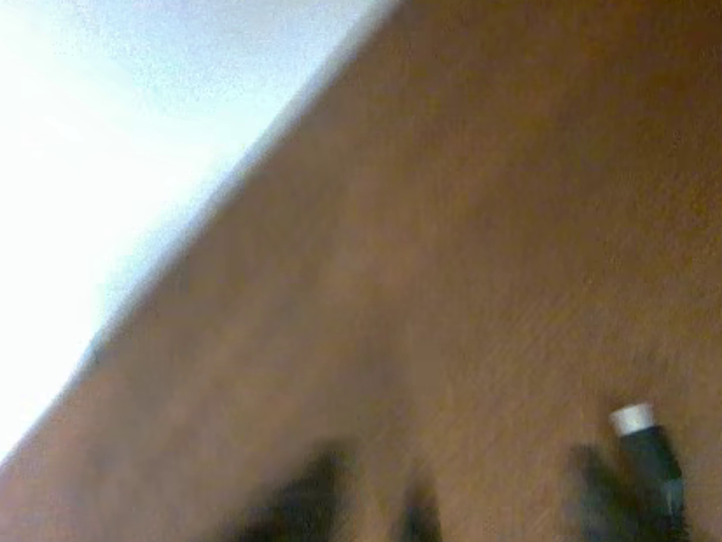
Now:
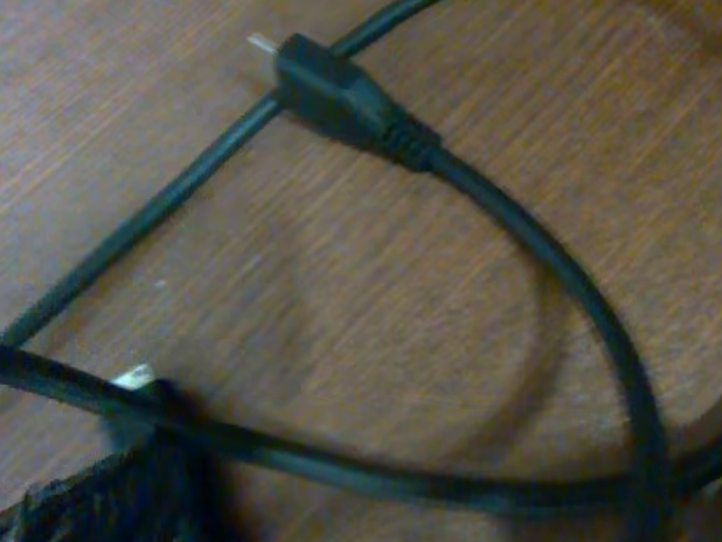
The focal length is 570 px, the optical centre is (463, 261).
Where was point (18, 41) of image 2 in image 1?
[320, 247]
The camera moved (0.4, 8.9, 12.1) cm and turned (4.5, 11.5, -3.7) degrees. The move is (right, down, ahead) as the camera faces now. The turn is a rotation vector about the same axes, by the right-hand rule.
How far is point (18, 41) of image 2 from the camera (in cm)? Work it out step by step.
Match in image 1: (320, 247)
Lens distortion: small
With the camera's turn undone = (320, 247) rotated by (-4.5, -11.5, 3.7) degrees = (190, 279)
Parallax in y = 279 − 41 = 238 px
Pixels from centre = 279 − 261 = 18 px
Depth = (focal length × move down − pixels from centre × move ahead) ÷ parallax = (570 × 8.9 − 18 × 12.1) ÷ 238 = (5073 − 217.8) ÷ 238 = 4855.2 ÷ 238 = 20.4 cm
